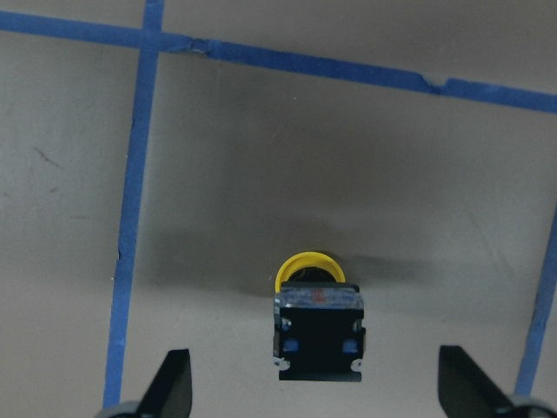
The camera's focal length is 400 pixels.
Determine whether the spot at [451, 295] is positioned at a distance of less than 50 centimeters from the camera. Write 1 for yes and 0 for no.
1
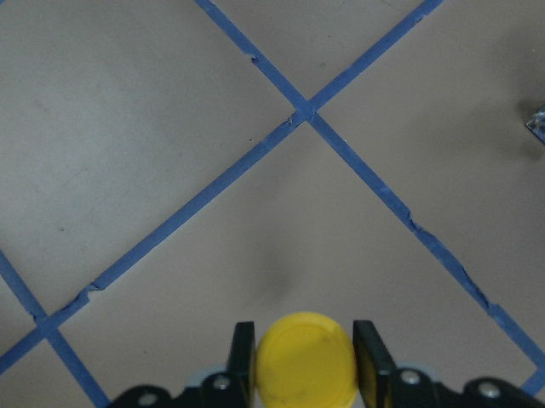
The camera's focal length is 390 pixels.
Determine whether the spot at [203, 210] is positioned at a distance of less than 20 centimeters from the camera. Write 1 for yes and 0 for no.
0
